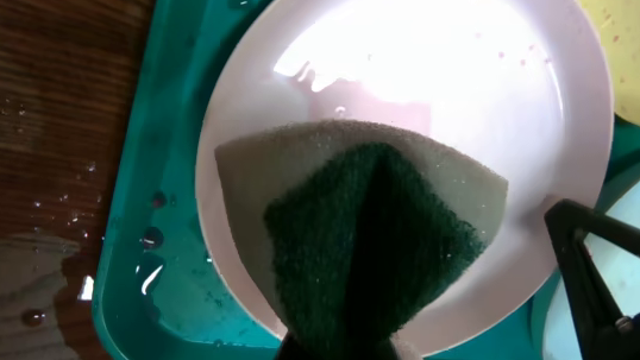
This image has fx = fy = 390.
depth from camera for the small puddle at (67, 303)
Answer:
Somewhere near 16.3 cm.
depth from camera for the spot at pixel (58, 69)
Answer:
Somewhere near 13.9 cm.
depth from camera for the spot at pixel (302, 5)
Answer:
Somewhere near 14.6 cm.
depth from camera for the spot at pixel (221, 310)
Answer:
Somewhere near 18.1 cm.
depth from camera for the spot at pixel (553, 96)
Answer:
Somewhere near 18.0 cm.
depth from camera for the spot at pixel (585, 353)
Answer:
Somewhere near 15.8 cm.
